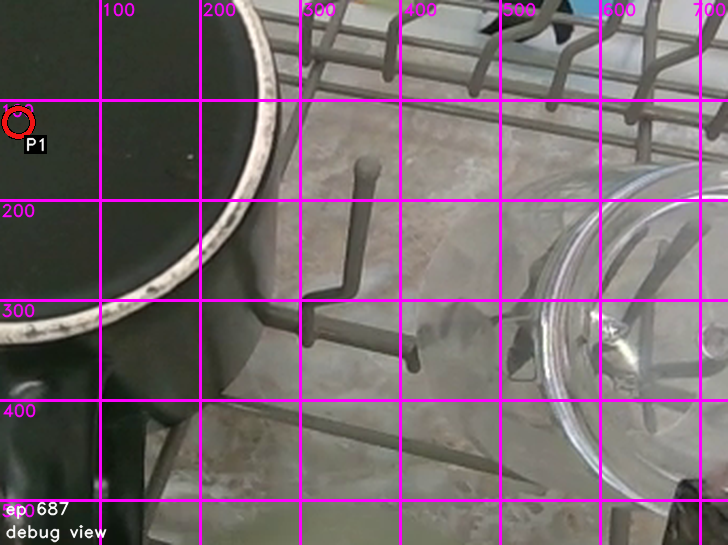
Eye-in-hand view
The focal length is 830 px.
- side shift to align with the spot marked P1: left by 5.1 centimeters
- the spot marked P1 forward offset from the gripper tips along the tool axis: 5.5 centimeters
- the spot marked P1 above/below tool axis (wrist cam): up by 3.0 centimeters
